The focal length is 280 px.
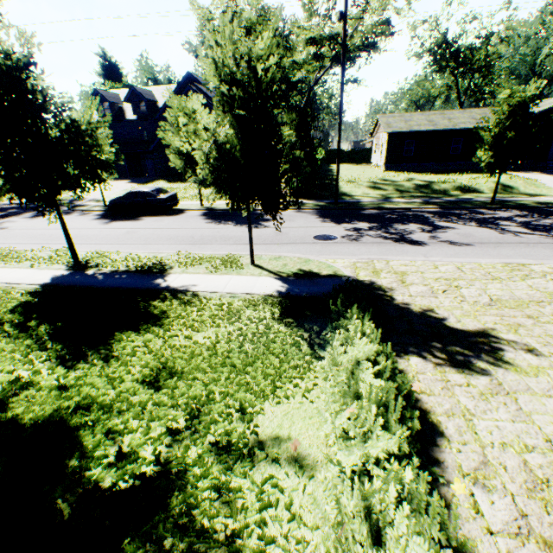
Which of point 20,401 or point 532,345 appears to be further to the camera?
point 532,345

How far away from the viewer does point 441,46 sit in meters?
47.1

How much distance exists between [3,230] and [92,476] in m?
20.1

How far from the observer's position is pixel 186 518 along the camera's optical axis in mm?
2377

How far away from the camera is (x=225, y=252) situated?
10.8 meters

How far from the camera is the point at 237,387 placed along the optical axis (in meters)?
3.97

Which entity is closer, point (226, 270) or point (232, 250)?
point (226, 270)

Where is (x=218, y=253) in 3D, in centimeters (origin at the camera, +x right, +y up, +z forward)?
(-226, 89, 1072)

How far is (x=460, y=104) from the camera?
5284cm

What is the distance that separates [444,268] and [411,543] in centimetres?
835

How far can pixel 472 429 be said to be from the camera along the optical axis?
3434mm

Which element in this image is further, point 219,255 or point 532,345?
point 219,255

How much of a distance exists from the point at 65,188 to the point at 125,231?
214 inches

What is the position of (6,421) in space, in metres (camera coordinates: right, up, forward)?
(-3.37, -1.81, 3.46)

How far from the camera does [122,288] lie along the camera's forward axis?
8242 millimetres

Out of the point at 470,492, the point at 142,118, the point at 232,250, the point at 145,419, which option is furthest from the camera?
the point at 142,118

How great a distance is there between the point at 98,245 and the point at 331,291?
1108 centimetres

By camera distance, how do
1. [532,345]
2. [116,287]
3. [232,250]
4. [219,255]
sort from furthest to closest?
[232,250], [219,255], [116,287], [532,345]

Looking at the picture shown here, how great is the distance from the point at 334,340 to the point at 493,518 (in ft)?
8.71

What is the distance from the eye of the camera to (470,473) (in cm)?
293

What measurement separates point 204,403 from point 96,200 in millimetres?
28539

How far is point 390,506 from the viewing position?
7.25ft

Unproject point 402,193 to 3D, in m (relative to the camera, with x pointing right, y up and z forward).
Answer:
(10.06, 6.60, 22.12)
